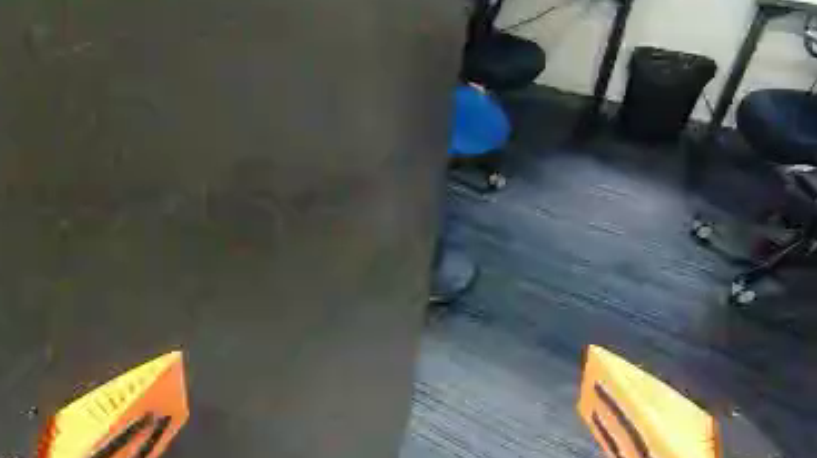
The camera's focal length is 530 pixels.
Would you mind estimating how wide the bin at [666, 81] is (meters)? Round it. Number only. 0.3
